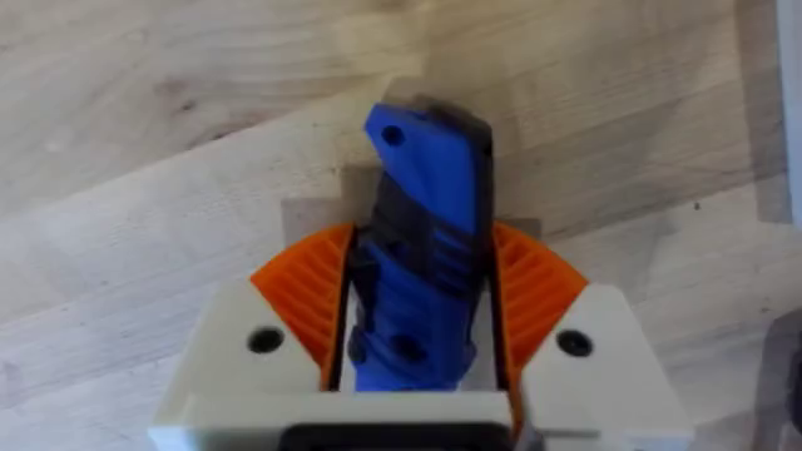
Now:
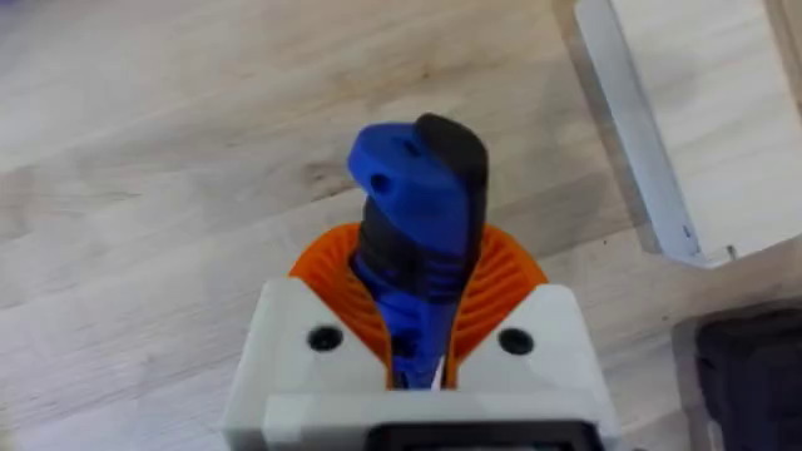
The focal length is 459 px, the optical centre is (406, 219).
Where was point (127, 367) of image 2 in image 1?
out of view
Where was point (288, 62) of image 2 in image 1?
out of view
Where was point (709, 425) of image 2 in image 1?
[785, 426]
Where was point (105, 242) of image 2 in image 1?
out of view
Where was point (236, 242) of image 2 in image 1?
[75, 216]
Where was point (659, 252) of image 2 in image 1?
[787, 221]
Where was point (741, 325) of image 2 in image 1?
out of view
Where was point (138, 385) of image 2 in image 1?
[6, 395]
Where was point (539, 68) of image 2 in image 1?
out of view
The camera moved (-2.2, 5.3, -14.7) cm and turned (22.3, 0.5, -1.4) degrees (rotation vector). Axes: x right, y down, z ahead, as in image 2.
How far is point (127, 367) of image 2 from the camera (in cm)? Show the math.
Match in image 1: out of view, so can't triangulate
Estimated depth ≈ 33.8 cm
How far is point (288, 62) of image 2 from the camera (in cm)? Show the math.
Match in image 1: out of view, so can't triangulate
Estimated depth ≈ 31.9 cm
